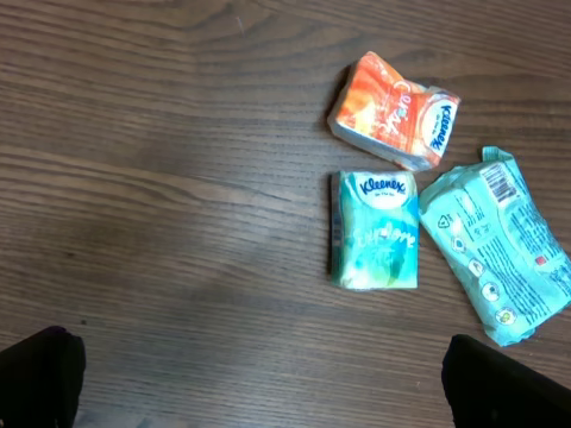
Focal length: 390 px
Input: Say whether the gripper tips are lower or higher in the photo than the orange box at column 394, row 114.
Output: Lower.
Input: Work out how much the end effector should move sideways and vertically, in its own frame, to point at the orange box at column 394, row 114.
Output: 3.3 inches to the right / 0.9 inches up.
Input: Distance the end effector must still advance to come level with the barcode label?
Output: 6.6 inches.
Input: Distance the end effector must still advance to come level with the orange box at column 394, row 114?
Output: 6.8 inches.
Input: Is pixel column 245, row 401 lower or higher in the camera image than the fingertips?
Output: Lower.
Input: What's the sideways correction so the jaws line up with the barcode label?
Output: 6.3 inches to the right.
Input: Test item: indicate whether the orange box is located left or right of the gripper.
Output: Right.
